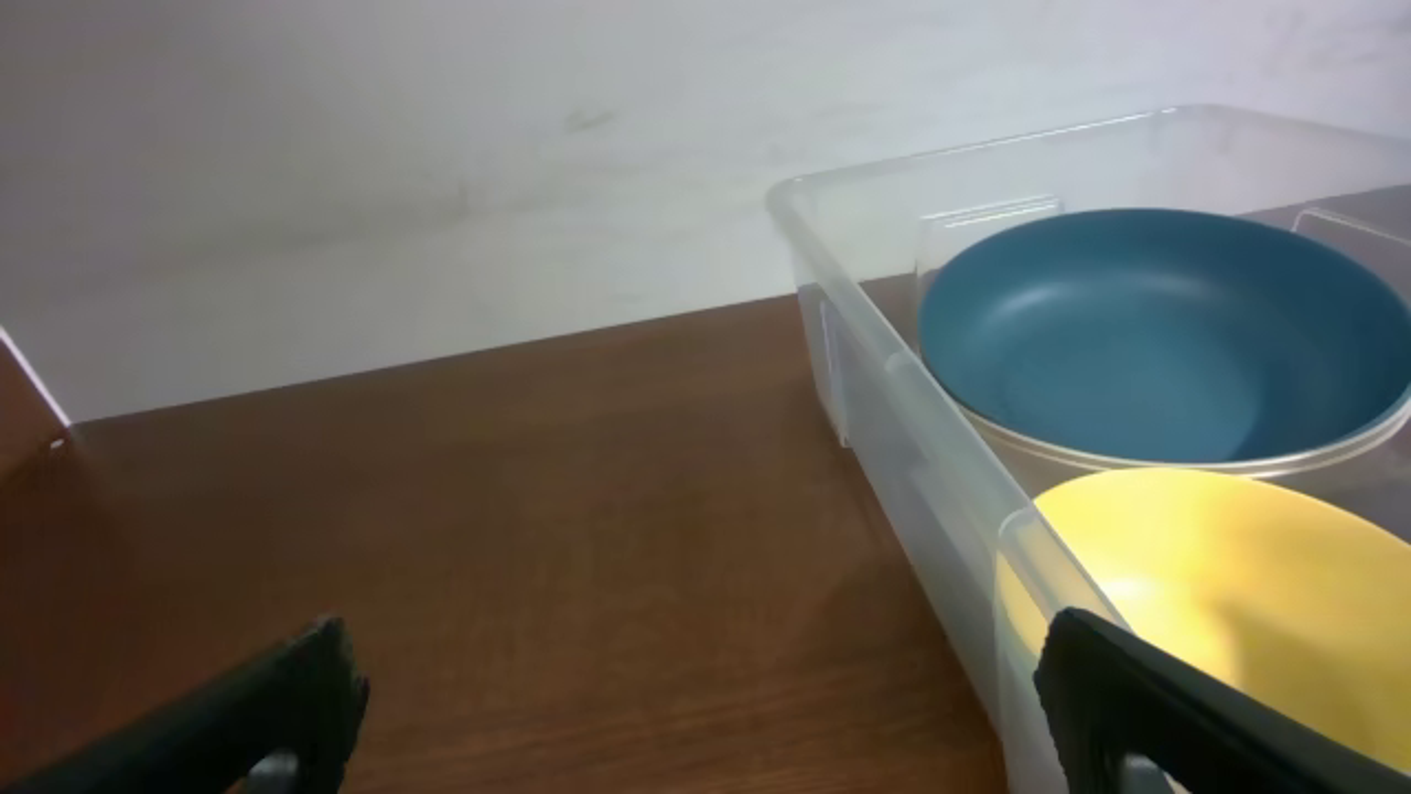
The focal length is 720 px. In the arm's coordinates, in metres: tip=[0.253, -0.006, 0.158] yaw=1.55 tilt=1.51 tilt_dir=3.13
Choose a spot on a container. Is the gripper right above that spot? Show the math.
Container: at (878, 219)
Where the gripper would land: below the picture
Error right in the picture ≈ 0.097 m
Error up in the picture ≈ 0.370 m
Picture right, in the arm's axes = (cos(yaw), sin(yaw)) = (cos(1.55), sin(1.55)) = (0.021, 1.000)
Picture up, in the arm's axes = (-sin(yaw), cos(yaw)) = (-1.000, 0.021)
Move = error right × picture right + error up × picture up = 0.097 × (0.021, 1.000) + 0.370 × (-1.000, 0.021) = (-0.368, 0.105) m
New position = tip + move = (0.253, -0.006) + (-0.368, 0.105) = (-0.115, 0.099) m
Length of the move = √((-0.368)² + 0.105²) = 0.383 m
Lined up (within 0.02 m)? 0.383 ≥ 0.02, so no
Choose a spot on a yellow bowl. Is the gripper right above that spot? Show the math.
Yellow bowl: at (1246, 574)
Where the gripper would land: below the picture
Error right in the picture ≈ 0.171 m
Error up in the picture ≈ 0.117 m
Picture right, in the arm's axes = (cos(yaw), sin(yaw)) = (cos(1.55), sin(1.55)) = (0.021, 1.000)
Picture up, in the arm's axes = (-sin(yaw), cos(yaw)) = (-1.000, 0.021)
Move = error right × picture right + error up × picture up = 0.171 × (0.021, 1.000) + 0.117 × (-1.000, 0.021) = (-0.113, 0.173) m
New position = tip + move = (0.253, -0.006) + (-0.113, 0.173) = (0.140, 0.167) m
Length of the move = √((-0.113)² + 0.173²) = 0.207 m
Lined up (within 0.02 m)? 0.207 ≥ 0.02, so no
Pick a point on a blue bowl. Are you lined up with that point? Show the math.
Blue bowl: at (1154, 334)
Where the gripper would land: below the picture
Error right in the picture ≈ 0.230 m
Error up in the picture ≈ 0.291 m
Picture right, in the arm's axes = (cos(yaw), sin(yaw)) = (cos(1.55), sin(1.55)) = (0.021, 1.000)
Picture up, in the arm's axes = (-sin(yaw), cos(yaw)) = (-1.000, 0.021)
Move = error right × picture right + error up × picture up = 0.230 × (0.021, 1.000) + 0.291 × (-1.000, 0.021) = (-0.286, 0.236) m
New position = tip + move = (0.253, -0.006) + (-0.286, 0.236) = (-0.033, 0.230) m
Length of the move = √((-0.286)² + 0.236²) = 0.371 m
Lined up (within 0.02 m)? 0.371 ≥ 0.02, so no
